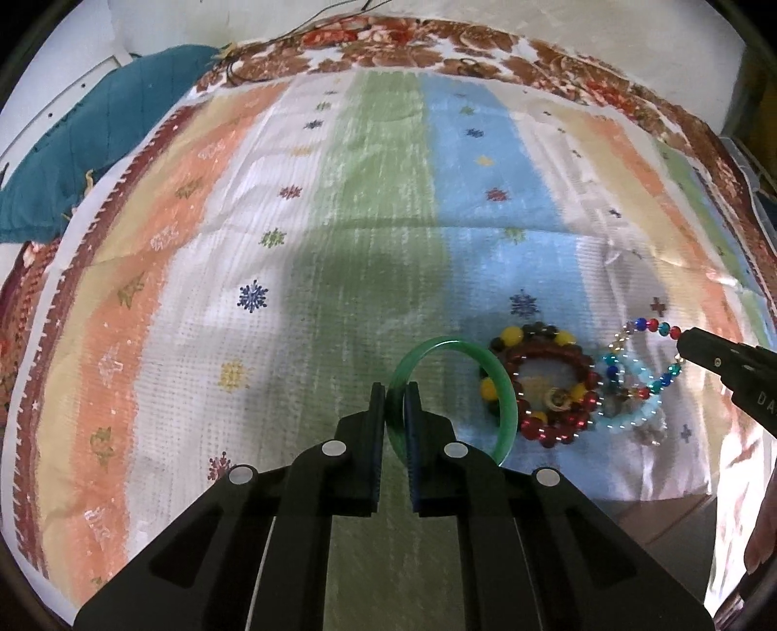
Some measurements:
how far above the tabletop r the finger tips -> 37 mm
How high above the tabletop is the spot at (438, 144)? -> 0 mm
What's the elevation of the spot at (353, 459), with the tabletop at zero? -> 85 mm
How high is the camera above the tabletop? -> 170 mm
